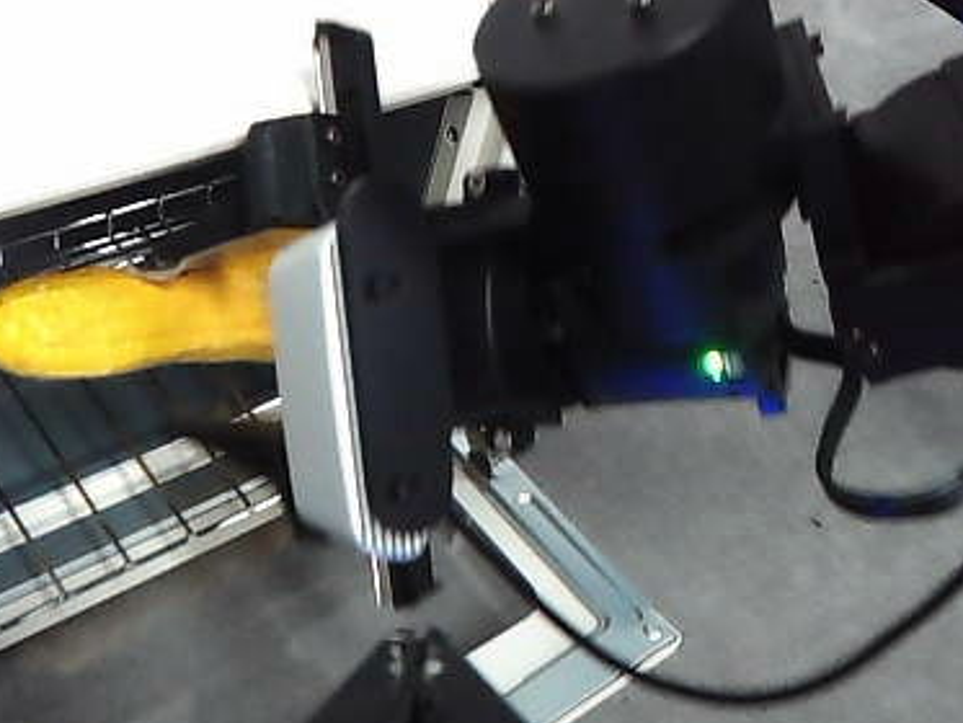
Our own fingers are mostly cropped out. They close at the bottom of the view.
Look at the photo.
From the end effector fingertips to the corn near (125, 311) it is 8.8 inches.
